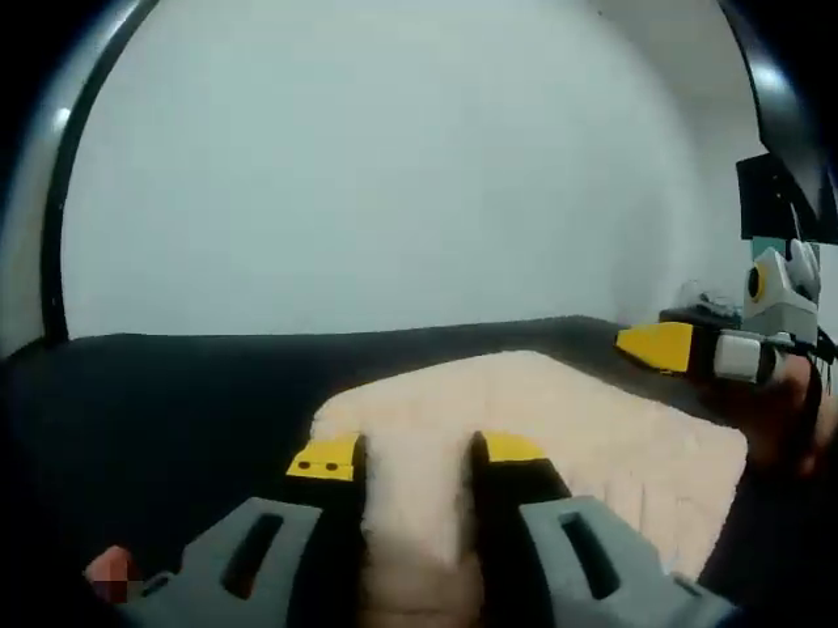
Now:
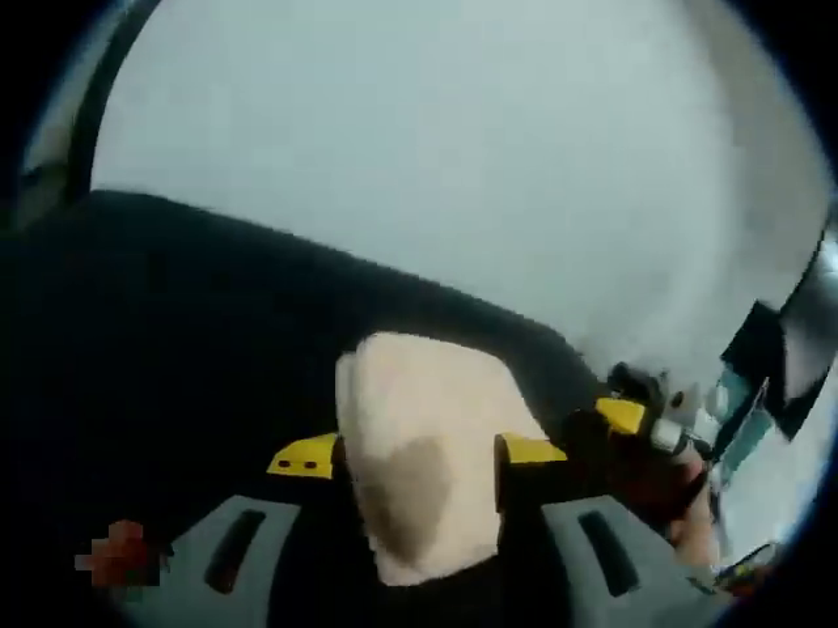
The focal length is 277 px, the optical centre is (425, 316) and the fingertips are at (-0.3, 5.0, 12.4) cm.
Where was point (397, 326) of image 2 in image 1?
[382, 374]
